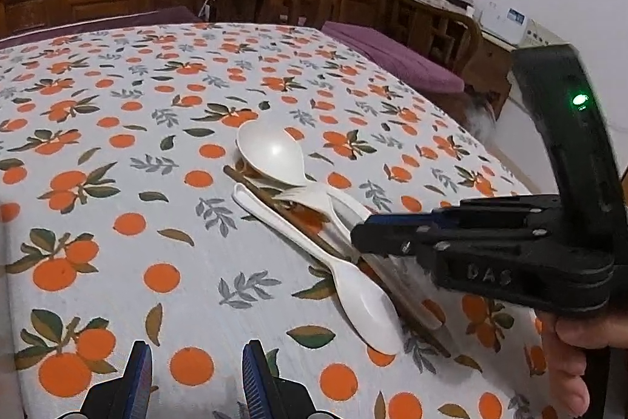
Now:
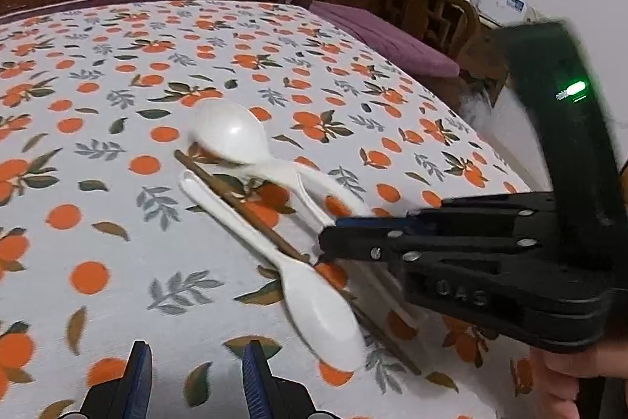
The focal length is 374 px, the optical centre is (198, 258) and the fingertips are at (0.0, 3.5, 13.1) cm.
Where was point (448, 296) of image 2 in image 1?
[477, 278]
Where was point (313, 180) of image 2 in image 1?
[346, 193]
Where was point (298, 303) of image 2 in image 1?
[347, 296]
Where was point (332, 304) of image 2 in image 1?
[376, 296]
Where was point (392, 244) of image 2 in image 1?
[421, 237]
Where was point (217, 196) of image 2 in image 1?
[267, 206]
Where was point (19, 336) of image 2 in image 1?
[98, 331]
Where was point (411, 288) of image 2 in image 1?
[445, 273]
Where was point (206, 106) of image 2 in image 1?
[245, 126]
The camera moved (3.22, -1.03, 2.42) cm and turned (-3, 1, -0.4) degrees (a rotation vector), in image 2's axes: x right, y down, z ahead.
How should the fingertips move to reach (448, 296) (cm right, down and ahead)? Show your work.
In image 1: (477, 278)
Lens distortion: significant, but it mostly cancels in the depth
With the camera's turn undone = (477, 278) rotated by (3, -1, 0.4) degrees = (466, 260)
Parallax in y = 260 − 296 = -36 px
Pixels from centre = 260 − 258 = 2 px
Depth = (focal length × move down − pixels from centre × move ahead) / parallax = (374 × (-1.03) − 2 × 2.42) / (-36) = (-385.22 − 4.84) / (-36) = -390.06 / (-36) = 10.8 cm
Right of the camera ≈ 8.7 cm
Down from the camera ≈ 1.3 cm
Offset = (right, down, depth) − fingertips = (8.7, 1.3, 10.8) − (0.0, 3.5, 13.1) = (8.7, -2.2, -2.3) cm
Between the fingers? no
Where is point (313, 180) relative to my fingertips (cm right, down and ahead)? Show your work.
In image 1: (346, 193)
Lens distortion: too large to triangulate
Depth ≈ 23.3 cm
Right of the camera ≈ 7.5 cm
Down from the camera ≈ -5.2 cm
Offset = (right, down, depth) − fingertips = (7.5, -5.2, 23.3) − (0.0, 3.5, 13.1) = (7.5, -8.7, 10.2) cm
Between the fingers? no
